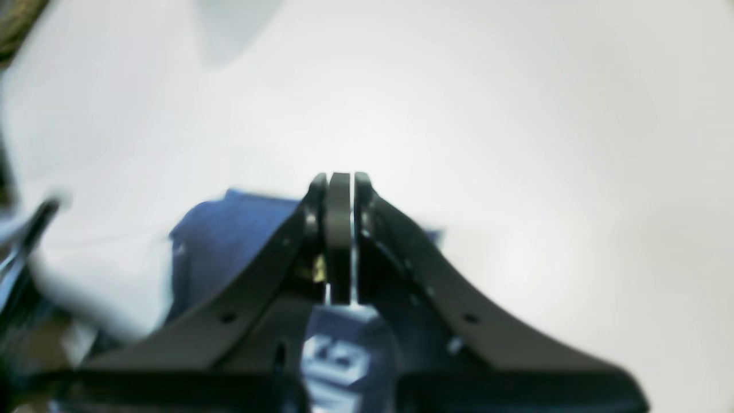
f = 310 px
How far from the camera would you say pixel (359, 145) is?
9.9 in
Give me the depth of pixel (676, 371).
6.6 in
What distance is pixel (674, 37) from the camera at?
7.6 in
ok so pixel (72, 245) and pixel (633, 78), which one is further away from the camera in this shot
pixel (72, 245)
